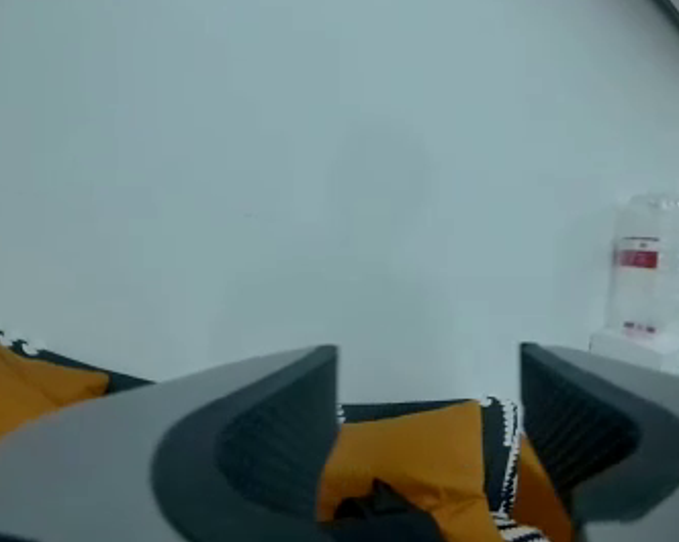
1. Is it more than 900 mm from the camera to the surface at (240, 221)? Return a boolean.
false
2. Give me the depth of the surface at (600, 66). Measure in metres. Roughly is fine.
around 0.71 m
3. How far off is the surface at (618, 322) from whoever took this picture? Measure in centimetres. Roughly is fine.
around 78 cm
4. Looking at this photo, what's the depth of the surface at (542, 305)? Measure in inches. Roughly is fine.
around 31 in
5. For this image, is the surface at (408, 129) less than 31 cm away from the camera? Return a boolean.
false
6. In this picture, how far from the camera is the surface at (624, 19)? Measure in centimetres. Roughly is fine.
around 70 cm
